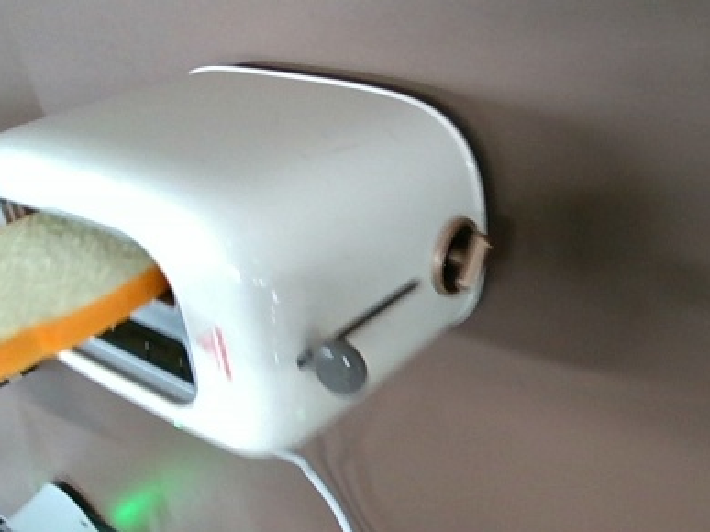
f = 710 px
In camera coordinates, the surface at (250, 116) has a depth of 34.9 cm.
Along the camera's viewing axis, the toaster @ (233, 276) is 26.5 cm out.
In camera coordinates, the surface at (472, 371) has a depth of 42.3 cm.
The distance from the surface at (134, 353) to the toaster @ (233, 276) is 10.3 cm.
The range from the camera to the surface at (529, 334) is 38.2 cm.
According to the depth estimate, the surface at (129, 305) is 29.8 cm from the camera.
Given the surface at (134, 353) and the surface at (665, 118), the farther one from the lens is the surface at (134, 353).
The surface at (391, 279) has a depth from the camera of 31.1 cm.
